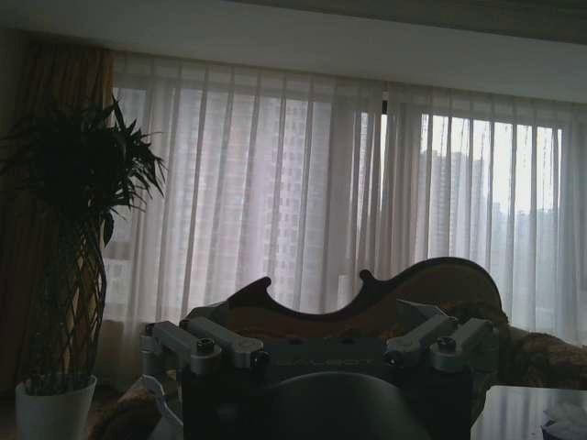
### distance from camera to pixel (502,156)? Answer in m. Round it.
2.77 meters

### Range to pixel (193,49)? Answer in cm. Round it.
229 centimeters

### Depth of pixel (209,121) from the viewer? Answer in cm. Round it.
257 centimeters

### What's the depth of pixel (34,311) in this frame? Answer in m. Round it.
2.19 meters

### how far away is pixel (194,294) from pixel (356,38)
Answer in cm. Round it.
190 centimeters

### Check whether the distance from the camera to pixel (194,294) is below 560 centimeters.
yes

